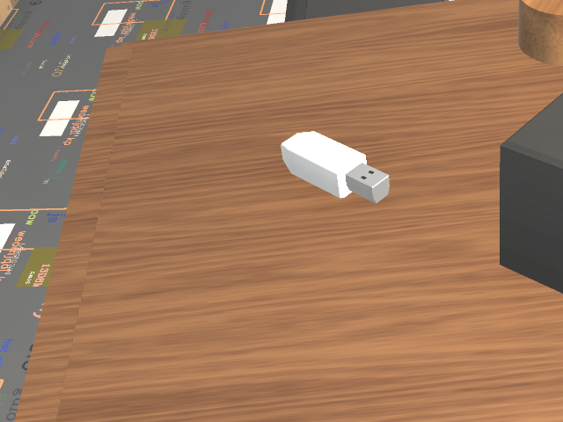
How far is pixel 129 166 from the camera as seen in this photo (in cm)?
35.3

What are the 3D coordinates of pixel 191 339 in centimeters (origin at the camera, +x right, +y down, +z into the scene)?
(-2.6, 3.6, 28.0)

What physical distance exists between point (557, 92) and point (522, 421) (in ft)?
0.494

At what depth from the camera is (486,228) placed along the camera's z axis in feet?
0.988

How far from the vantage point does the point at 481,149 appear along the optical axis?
0.333 m

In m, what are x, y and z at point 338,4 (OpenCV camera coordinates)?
(0.037, -0.133, 0.638)

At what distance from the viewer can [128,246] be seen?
1.041ft

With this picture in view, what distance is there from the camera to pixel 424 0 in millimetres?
860

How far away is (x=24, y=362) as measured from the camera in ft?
2.172

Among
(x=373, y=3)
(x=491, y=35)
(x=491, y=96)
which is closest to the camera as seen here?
(x=491, y=96)

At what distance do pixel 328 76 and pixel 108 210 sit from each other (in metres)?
0.105

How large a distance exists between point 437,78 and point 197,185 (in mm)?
102

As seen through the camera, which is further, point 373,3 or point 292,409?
point 373,3

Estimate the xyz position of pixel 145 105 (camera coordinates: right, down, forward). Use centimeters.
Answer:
(-5.3, -4.1, 38.5)

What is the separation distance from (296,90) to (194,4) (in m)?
0.702

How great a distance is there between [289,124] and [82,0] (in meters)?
0.797

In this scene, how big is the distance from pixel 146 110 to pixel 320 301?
13.2 centimetres

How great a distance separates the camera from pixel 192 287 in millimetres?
298

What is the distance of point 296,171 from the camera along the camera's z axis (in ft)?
1.091

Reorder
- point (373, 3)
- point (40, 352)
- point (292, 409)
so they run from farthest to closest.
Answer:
1. point (373, 3)
2. point (40, 352)
3. point (292, 409)

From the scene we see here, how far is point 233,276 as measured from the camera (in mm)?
299

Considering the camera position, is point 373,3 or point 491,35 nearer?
point 491,35
